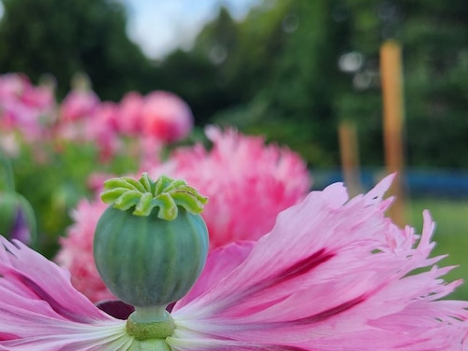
How far away from the viewer does the pink poppy flower at (211, 174) sit?
Answer: approx. 40.1 cm
How much length does the pink poppy flower at (211, 174) have?
Answer: approx. 9.5 cm
